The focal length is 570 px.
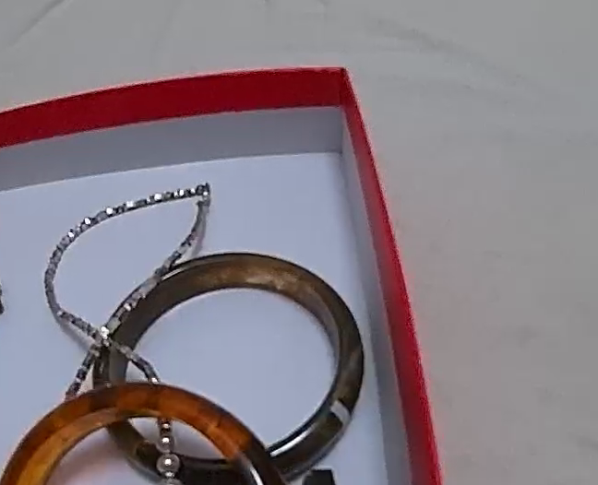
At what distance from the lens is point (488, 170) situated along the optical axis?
22.9cm

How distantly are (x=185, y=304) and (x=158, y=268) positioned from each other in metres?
0.016

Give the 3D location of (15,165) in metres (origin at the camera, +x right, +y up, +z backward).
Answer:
(-0.118, 0.036, -0.217)

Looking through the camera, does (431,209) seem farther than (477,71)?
No

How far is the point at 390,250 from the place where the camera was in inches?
5.52

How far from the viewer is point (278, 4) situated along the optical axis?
0.359 meters

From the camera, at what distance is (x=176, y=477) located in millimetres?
130

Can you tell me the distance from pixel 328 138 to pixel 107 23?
0.731 ft

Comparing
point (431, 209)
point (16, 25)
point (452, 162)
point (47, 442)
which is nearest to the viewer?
point (47, 442)

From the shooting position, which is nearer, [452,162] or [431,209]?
[431,209]

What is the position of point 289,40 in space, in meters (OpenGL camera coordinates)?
(-0.005, 0.119, -0.317)

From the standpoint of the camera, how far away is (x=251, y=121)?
215 millimetres

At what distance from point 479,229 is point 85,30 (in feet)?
0.948

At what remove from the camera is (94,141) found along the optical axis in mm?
215

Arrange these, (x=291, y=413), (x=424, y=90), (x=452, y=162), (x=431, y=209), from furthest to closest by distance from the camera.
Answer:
1. (x=424, y=90)
2. (x=452, y=162)
3. (x=431, y=209)
4. (x=291, y=413)

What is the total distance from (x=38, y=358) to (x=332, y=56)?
0.218 m

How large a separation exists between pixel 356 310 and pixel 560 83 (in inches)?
8.35

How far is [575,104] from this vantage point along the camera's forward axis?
0.275 meters

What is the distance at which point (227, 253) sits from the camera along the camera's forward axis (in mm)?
182

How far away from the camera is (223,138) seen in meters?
0.219

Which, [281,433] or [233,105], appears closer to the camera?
[281,433]

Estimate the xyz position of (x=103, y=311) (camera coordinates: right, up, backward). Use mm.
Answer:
(-63, -21, -176)

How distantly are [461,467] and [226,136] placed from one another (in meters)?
0.147
